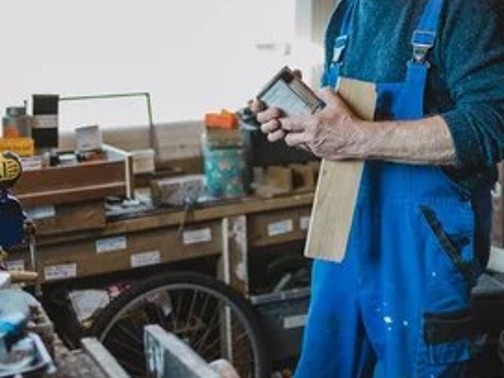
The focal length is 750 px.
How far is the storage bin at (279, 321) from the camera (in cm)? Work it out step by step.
Opposite edges: (280, 291), (279, 364)
Actual size ~ 28.3 cm
Size in the image = sqrt((280 - 279)**2 + (364 - 291)**2) = 73 px
Distance from the camera = focal length * actual size / size in the image = 750 * 28.3 / 73 = 290.8 cm
